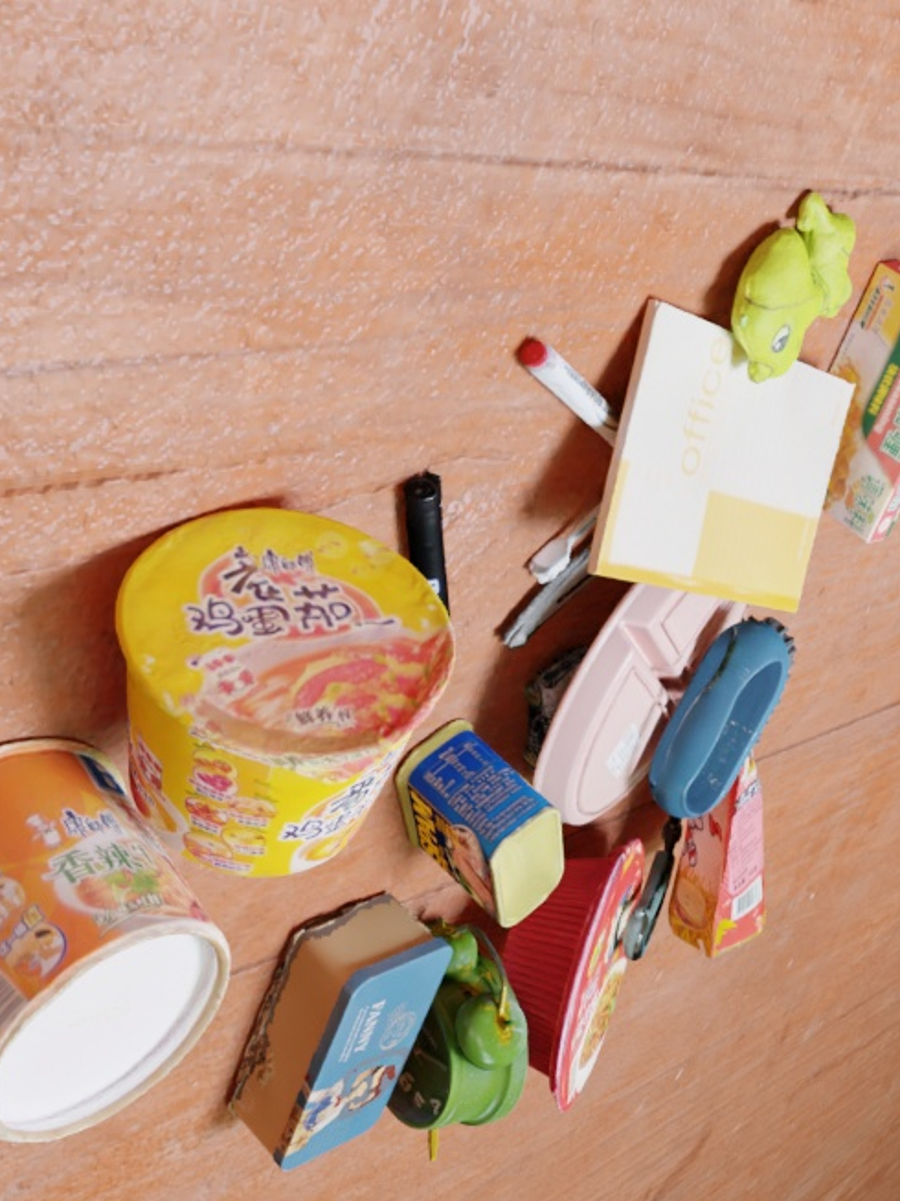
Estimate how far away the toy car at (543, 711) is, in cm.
103.8
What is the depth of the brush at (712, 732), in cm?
105.1
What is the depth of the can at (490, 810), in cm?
98.6
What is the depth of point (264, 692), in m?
0.673
